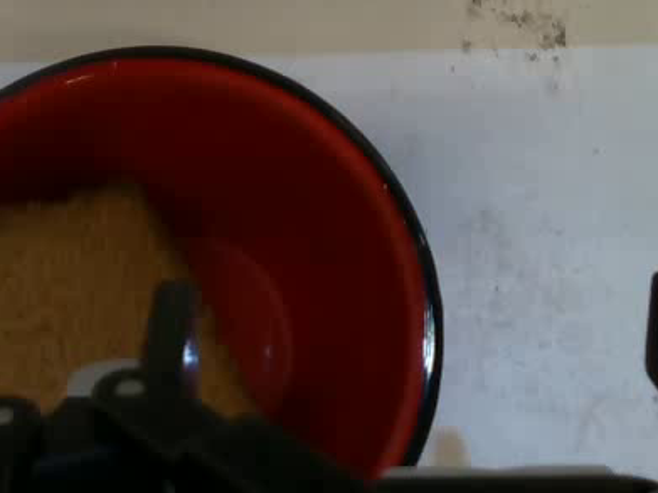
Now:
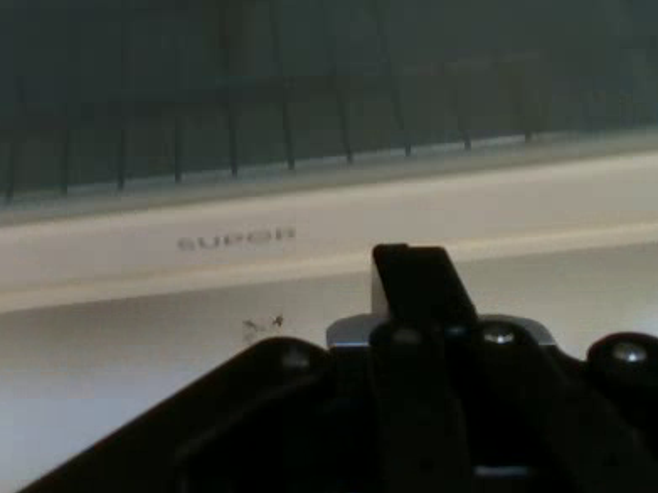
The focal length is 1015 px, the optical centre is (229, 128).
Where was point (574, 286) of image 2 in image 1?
out of view
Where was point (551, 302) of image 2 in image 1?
out of view
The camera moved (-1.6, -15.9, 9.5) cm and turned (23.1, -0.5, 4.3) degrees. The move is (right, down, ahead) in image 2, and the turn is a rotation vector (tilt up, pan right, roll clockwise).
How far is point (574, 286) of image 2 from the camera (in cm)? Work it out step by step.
In image 1: out of view, so can't triangulate
Depth by eye ≈ 41.1 cm
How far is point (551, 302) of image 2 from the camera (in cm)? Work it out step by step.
In image 1: out of view, so can't triangulate
Depth by eye ≈ 40.8 cm
